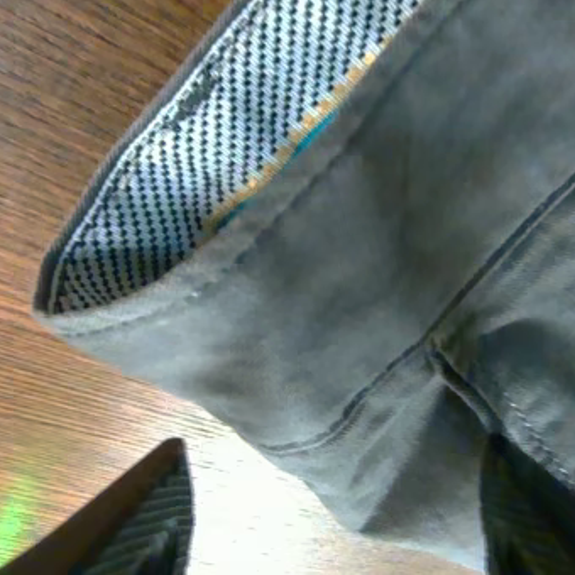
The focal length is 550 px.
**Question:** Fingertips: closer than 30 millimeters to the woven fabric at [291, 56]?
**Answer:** no

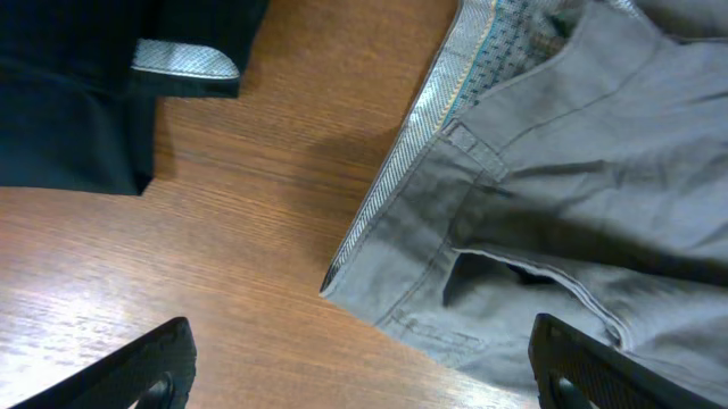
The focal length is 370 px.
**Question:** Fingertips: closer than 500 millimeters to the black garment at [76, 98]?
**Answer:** yes

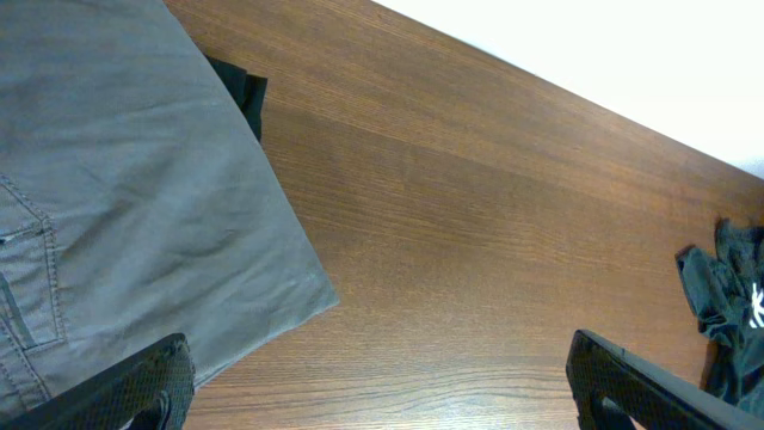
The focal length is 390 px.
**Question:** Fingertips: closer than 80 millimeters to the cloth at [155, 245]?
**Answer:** no

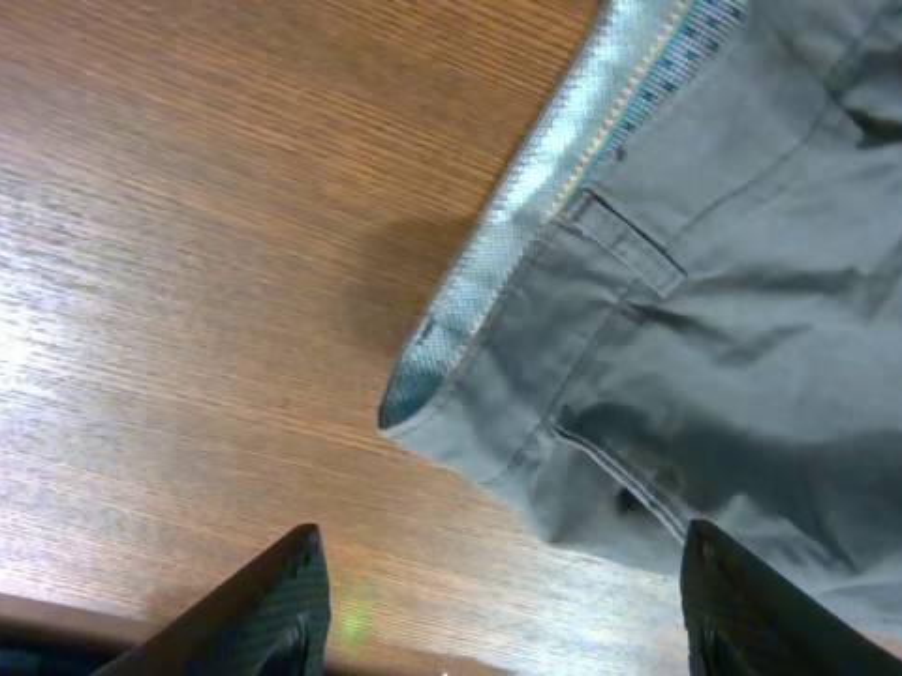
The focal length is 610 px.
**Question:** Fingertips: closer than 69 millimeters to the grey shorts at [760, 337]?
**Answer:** no

